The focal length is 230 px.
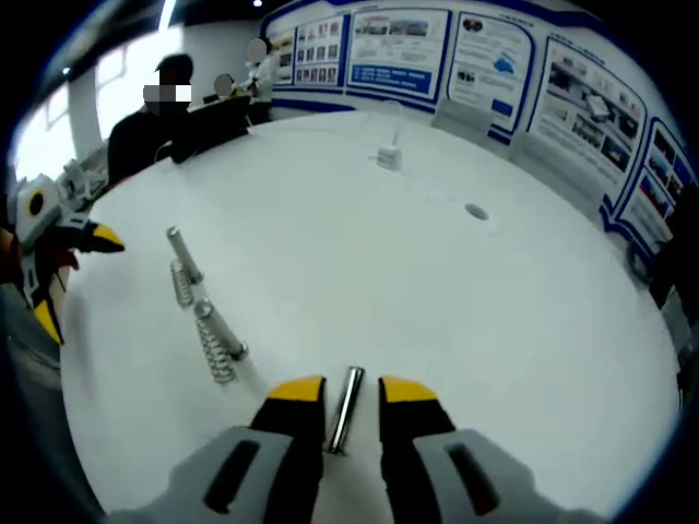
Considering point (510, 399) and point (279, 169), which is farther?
point (279, 169)

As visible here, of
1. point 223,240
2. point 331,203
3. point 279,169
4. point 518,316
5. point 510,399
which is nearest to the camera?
point 510,399

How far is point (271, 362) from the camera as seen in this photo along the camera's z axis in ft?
0.46

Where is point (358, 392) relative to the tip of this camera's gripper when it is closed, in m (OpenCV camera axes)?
(-0.001, 0.016, 0.006)

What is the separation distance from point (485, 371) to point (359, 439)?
4.18 inches

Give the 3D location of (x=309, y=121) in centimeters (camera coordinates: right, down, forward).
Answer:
(-14.0, -47.6, 61.6)

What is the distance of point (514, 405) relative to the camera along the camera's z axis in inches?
4.81

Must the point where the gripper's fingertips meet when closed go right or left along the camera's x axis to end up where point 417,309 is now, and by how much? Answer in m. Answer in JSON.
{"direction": "right", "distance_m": 0.048}

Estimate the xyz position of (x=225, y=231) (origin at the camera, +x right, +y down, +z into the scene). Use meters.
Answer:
(-0.143, -0.043, 0.226)

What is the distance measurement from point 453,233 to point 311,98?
3423 mm

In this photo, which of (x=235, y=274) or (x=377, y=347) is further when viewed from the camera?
(x=235, y=274)

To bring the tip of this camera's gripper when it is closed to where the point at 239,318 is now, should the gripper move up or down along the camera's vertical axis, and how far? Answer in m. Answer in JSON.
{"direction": "up", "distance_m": 0.024}

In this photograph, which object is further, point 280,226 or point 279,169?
point 279,169

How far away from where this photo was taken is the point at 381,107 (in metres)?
2.01

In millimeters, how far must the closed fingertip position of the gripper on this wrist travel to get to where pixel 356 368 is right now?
12

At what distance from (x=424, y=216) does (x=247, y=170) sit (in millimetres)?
295

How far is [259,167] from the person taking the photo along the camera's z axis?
0.34 metres

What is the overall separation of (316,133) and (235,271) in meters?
0.47

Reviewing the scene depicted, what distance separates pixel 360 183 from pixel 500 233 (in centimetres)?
21.5

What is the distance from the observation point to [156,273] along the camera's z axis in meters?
0.18

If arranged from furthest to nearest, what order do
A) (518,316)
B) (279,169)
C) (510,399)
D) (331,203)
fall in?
(279,169) → (331,203) → (518,316) → (510,399)

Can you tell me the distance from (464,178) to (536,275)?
25.8cm

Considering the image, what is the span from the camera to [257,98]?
1.69 m

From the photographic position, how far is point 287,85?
2.70m

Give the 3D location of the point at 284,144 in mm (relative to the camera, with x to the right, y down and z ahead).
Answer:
(-152, -278, 438)

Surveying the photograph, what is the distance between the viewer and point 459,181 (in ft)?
1.24

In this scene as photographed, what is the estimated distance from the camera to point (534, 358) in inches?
5.88
